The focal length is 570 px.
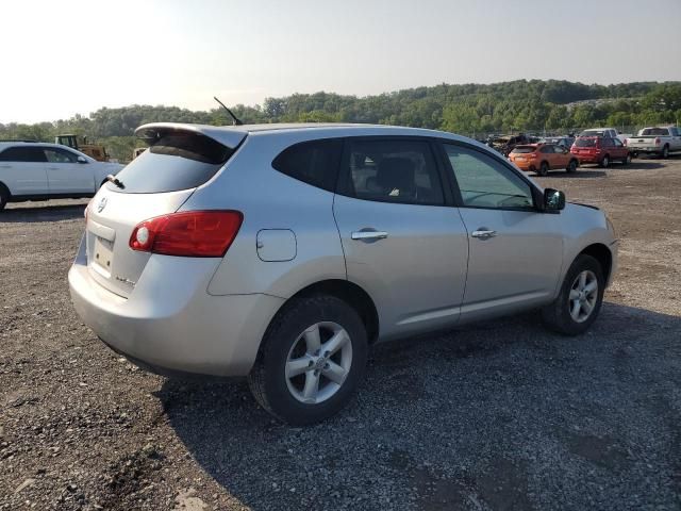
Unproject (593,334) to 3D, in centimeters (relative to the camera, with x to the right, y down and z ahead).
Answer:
(222, 70, 501)

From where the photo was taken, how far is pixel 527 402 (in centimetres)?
369

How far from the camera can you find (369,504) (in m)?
2.66

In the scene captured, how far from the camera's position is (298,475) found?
289cm

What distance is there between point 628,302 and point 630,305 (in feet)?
0.27

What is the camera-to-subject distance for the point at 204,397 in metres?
3.74

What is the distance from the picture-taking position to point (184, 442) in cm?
320

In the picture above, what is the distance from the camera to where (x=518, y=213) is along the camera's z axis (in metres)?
4.35

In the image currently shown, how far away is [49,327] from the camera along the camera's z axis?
5.11m

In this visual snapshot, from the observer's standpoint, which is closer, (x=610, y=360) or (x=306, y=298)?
(x=306, y=298)

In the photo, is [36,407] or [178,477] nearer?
[178,477]

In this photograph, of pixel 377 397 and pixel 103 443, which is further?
pixel 377 397

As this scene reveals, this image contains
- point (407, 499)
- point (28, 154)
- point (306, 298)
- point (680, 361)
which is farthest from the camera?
point (28, 154)

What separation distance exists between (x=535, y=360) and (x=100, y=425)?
3106mm

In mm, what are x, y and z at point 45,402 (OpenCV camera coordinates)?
(-1872, 935, 3619)

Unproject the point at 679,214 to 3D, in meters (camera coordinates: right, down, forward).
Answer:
(7.49, -0.91, 12.62)

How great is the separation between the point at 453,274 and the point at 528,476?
1422 mm

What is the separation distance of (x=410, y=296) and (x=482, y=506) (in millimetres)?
1387

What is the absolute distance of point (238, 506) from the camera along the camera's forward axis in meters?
2.66

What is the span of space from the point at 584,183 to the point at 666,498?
20.5 metres

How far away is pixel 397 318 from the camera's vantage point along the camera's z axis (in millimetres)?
3689

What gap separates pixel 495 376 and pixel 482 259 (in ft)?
2.78

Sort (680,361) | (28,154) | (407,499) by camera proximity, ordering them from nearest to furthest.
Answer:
1. (407,499)
2. (680,361)
3. (28,154)
